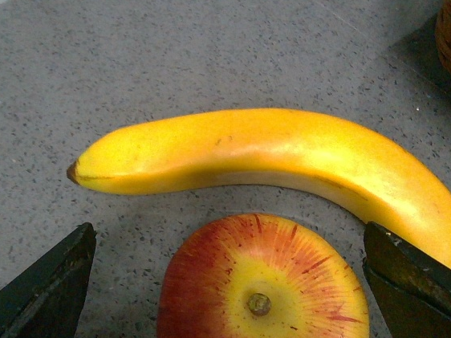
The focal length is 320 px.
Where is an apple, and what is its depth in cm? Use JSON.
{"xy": [264, 288], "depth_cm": 9.6}
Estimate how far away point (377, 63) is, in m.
0.220
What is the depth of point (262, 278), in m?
0.097
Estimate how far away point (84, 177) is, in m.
0.154
